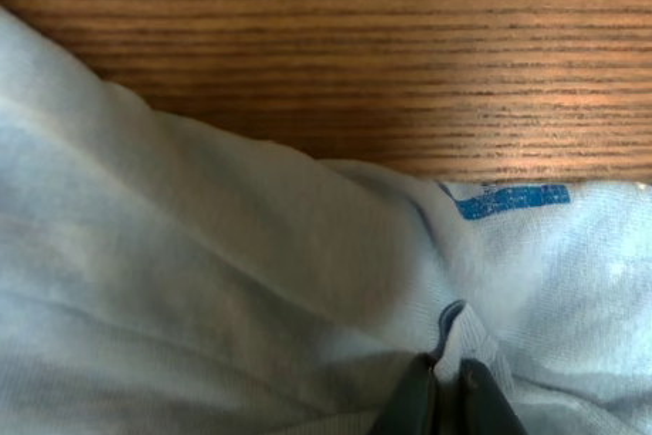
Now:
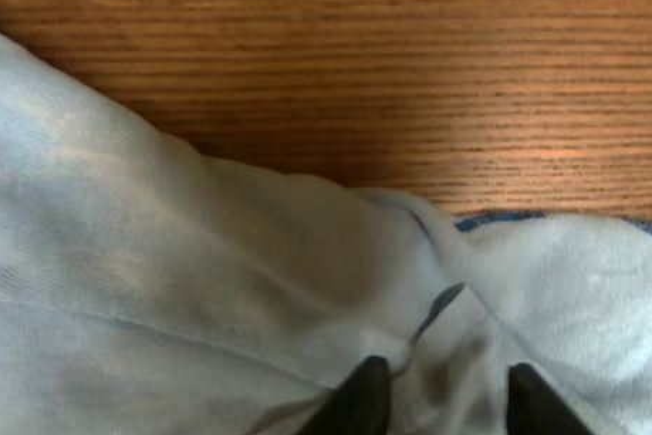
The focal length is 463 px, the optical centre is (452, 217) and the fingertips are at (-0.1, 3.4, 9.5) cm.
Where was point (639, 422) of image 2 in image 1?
out of view
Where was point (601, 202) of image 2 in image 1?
[634, 159]
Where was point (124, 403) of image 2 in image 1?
[67, 401]
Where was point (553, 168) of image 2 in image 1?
[577, 117]
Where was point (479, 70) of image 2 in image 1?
out of view
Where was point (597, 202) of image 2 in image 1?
[629, 159]
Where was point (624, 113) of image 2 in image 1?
out of view
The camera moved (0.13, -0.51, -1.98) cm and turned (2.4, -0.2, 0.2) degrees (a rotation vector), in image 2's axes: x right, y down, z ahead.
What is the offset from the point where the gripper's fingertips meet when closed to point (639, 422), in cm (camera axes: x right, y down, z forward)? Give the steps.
In image 1: out of view, so can't triangulate
Estimated depth ≈ 12.1 cm
Right of the camera = (x − centre x) × depth / focal length = (639 − 452) × 12.1 / 463 = 4.9 cm
Down from the camera = (y − centre y) × depth / focal length = (422 − 217) × 12.1 / 463 = 5.4 cm
From the fingertips = (right, down, depth) − fingertips = (4.9, 5.4, 12.1) − (-0.1, 3.4, 9.5) = (5.0, 2.0, 2.6) cm
Between the fingers? no
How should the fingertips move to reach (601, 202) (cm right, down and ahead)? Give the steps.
In image 1: (634, 159)
Lens distortion: small
With the camera's turn undone = (634, 159) rotated by (-2.4, 0.2, -0.2) degrees = (635, 178)
Shift in x = 635 − 601 = 34 px
Pixels from centre = 635 − 452 = 183 px
Depth = (focal length × move right − pixels from centre × move ahead) / shift = (463 × 0.13 − 183 × (-1.98)) / 34 = (60.19 − (-362.34)) / 34 = 422.53 / 34 = 12.4 cm
Right of the camera = (x − centre x) × depth / focal length = (601 − 452) × 12.4 / 463 = 4.0 cm
Down from the camera = (y − centre y) × depth / focal length = (202 − 217) × 12.4 / 463 = -0.4 cm
From the fingertips = (right, down, depth) − fingertips = (4.0, -0.4, 12.4) − (-0.1, 3.4, 9.5) = (4.1, -3.8, 2.9) cm
Between the fingers? no
